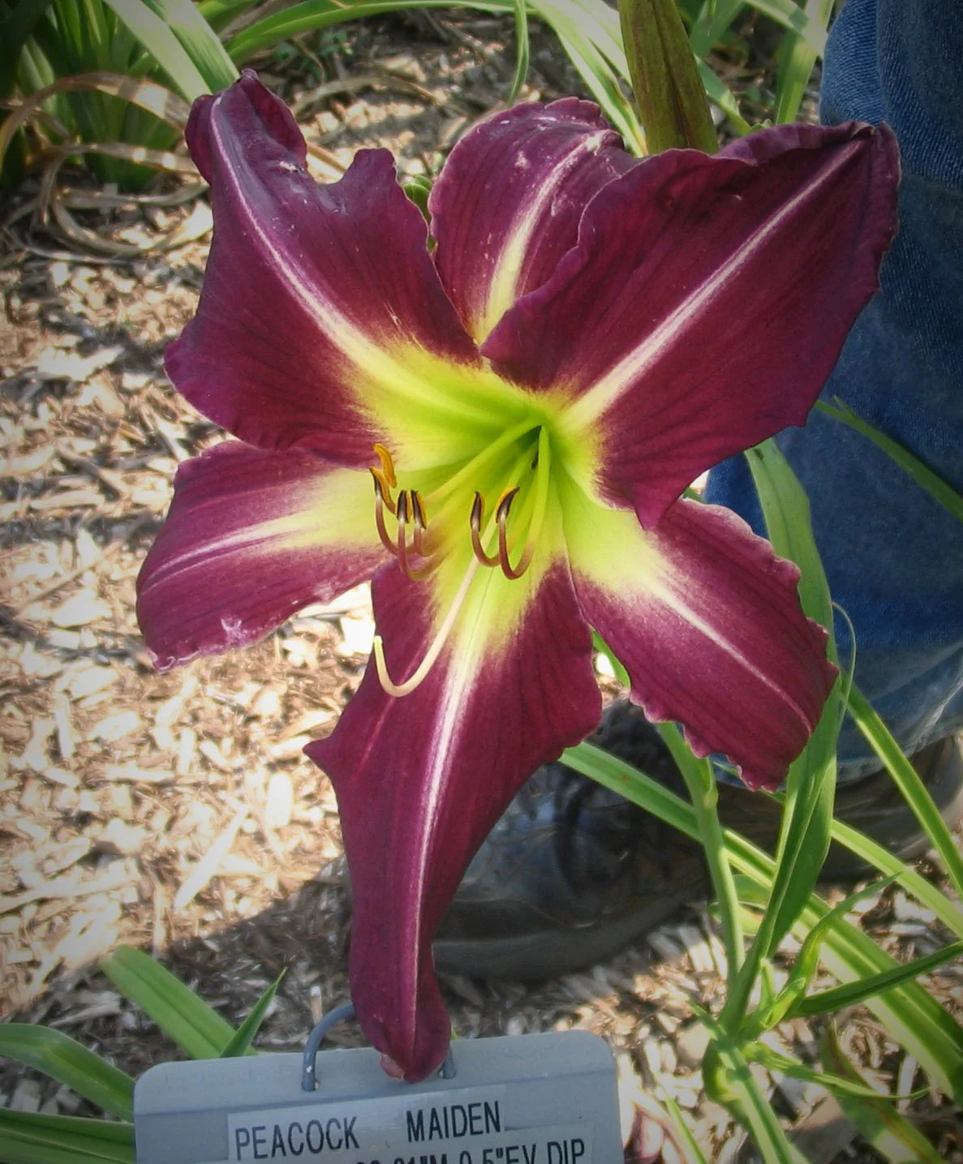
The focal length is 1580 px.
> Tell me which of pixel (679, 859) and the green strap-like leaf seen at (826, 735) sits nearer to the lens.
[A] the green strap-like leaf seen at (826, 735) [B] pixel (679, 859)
A
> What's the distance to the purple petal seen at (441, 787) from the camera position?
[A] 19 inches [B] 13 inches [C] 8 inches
B
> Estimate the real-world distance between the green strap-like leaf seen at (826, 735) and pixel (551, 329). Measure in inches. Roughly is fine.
6 inches
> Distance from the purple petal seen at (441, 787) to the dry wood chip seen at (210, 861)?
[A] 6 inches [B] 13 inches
B
